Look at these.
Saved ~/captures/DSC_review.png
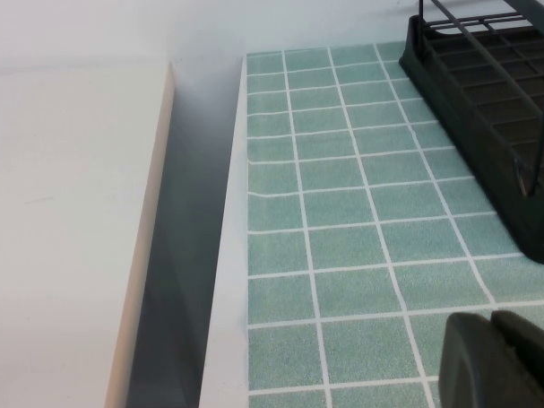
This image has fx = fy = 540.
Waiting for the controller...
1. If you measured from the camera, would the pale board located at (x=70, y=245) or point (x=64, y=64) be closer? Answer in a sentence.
Looking at the pale board located at (x=70, y=245) and point (x=64, y=64), what sits nearer the lens is the pale board located at (x=70, y=245).
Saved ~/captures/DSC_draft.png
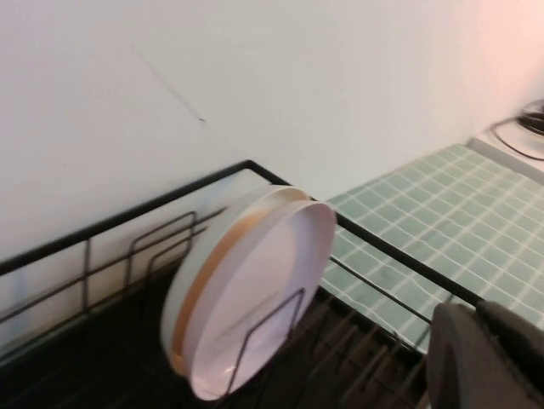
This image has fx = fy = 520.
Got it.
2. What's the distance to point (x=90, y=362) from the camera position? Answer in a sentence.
Point (x=90, y=362) appears at a camera distance of 48.6 cm.
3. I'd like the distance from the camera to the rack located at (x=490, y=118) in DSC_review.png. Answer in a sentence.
The estimated depth of the rack located at (x=490, y=118) in DSC_review.png from the camera is 44.8 cm.
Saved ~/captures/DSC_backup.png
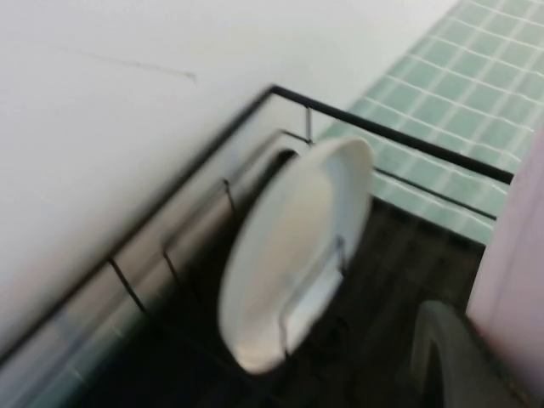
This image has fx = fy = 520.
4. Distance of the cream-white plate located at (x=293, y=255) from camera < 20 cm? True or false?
False.
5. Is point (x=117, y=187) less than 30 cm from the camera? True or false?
False.
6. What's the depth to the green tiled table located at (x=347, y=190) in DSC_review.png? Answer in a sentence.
Relative to the camera, the green tiled table located at (x=347, y=190) in DSC_review.png sits at a depth of 42.7 cm.
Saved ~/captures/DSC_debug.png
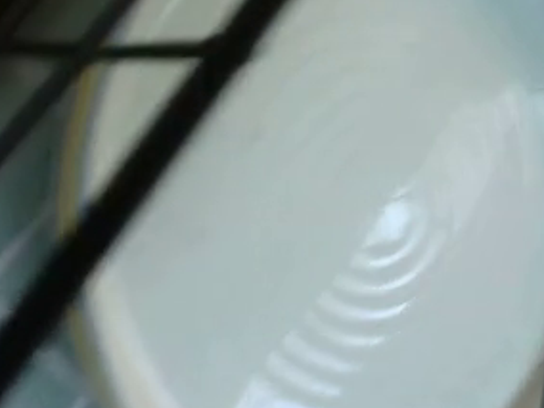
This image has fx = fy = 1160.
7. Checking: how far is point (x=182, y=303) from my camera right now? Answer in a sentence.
From the viewpoint of this photo, point (x=182, y=303) is 28.0 cm away.
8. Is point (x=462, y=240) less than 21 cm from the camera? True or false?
False.
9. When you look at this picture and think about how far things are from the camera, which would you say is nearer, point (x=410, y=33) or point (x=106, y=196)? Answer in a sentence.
From the camera's viewpoint, the closer of point (x=410, y=33) and point (x=106, y=196) is point (x=106, y=196).
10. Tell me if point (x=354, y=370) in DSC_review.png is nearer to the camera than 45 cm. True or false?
True.
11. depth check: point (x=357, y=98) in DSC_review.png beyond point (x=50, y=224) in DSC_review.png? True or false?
True.
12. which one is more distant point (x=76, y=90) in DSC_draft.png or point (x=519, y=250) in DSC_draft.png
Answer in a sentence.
Between point (x=76, y=90) in DSC_draft.png and point (x=519, y=250) in DSC_draft.png, the object deeper in the scene is point (x=519, y=250) in DSC_draft.png.
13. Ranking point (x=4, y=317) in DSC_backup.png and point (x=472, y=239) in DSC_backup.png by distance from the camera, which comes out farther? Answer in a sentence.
Between point (x=4, y=317) in DSC_backup.png and point (x=472, y=239) in DSC_backup.png, the more distant from the lens is point (x=472, y=239) in DSC_backup.png.
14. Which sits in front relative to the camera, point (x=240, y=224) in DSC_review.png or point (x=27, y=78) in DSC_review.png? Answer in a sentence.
Looking at point (x=240, y=224) in DSC_review.png and point (x=27, y=78) in DSC_review.png, the camera sits closer to point (x=240, y=224) in DSC_review.png.
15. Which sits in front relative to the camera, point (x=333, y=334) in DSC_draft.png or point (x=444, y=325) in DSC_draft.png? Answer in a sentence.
Comparing point (x=333, y=334) in DSC_draft.png and point (x=444, y=325) in DSC_draft.png, the smaller distance from the camera belongs to point (x=444, y=325) in DSC_draft.png.
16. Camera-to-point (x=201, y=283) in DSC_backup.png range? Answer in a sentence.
The photo places point (x=201, y=283) in DSC_backup.png at a depth of 51.2 cm.
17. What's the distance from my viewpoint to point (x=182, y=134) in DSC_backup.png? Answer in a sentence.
Measured from the camera, point (x=182, y=134) in DSC_backup.png is 42.5 cm away.
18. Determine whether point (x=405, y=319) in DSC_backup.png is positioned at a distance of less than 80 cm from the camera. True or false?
True.
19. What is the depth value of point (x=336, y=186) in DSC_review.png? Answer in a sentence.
The depth of point (x=336, y=186) in DSC_review.png is 43.2 cm.
